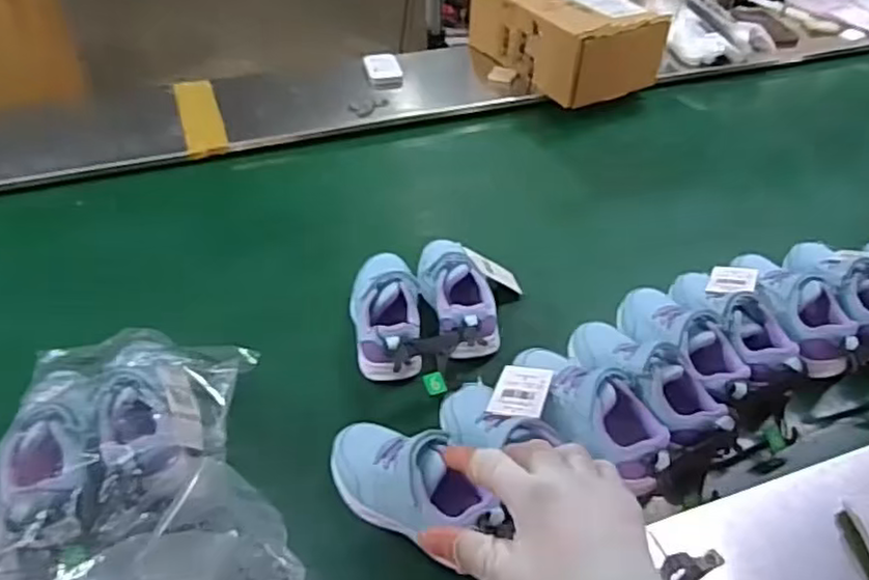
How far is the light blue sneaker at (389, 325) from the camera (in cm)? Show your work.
Opposite edges: (380, 252), (389, 382)
Real size across the line of sight ≈ 14.2 cm
Size in pixels = √((389 - 380)² + (382 - 252)²) = 130 px
Focal length ≈ 700 px
Distance = focal length · real size / size in pixels = 700 · 14.2 / 130 = 76.5 cm
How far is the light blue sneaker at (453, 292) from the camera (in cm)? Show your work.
Opposite edges: (433, 241), (486, 357)
Real size across the line of sight ≈ 14.4 cm
Size in pixels = √((486 - 433)² + (357 - 241)²) = 128 px
Distance = focal length · real size / size in pixels = 700 · 14.4 / 128 = 78.8 cm
